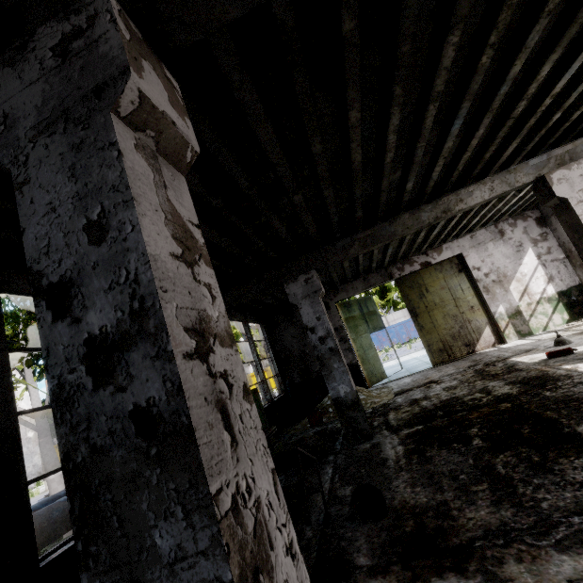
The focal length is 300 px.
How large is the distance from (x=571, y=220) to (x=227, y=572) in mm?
8391

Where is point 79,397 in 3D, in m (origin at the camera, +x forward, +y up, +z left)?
(1.11, -0.39, 0.78)

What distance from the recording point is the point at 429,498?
3.62m

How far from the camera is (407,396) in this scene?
8.99 metres

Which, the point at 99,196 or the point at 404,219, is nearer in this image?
the point at 99,196

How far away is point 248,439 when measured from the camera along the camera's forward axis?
130 cm

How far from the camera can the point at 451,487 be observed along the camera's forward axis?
368 cm

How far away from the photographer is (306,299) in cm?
710

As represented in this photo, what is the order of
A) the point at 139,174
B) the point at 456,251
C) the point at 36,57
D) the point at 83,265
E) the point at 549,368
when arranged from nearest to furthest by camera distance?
1. the point at 83,265
2. the point at 139,174
3. the point at 36,57
4. the point at 549,368
5. the point at 456,251

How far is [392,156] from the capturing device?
4721mm

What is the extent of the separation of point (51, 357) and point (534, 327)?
1433 cm

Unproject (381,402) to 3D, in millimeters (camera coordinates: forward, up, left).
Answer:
(9282, -3450, -2803)

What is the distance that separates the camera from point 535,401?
17.4 feet

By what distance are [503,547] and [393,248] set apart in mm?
9368

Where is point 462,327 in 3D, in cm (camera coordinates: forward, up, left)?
(1211, -145, -692)

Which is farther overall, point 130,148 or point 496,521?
point 496,521

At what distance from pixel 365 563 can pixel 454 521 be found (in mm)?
1011

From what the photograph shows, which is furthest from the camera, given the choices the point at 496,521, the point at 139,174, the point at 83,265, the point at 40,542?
the point at 40,542

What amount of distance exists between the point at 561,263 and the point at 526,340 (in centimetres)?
343

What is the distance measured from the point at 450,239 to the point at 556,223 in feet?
11.7

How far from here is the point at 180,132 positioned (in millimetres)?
1616

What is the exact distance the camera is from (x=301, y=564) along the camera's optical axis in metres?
1.32

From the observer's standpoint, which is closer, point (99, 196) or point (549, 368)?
point (99, 196)
